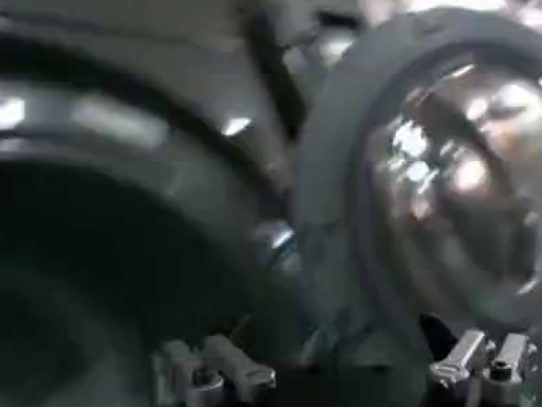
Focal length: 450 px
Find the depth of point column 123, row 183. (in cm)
About 38.8 cm
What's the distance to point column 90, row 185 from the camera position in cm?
About 37.9 cm
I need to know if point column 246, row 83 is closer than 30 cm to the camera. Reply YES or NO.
NO
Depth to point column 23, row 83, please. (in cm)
About 37.6 cm
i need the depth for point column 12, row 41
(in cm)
About 36.8 cm
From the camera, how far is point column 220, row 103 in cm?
About 49.5 cm
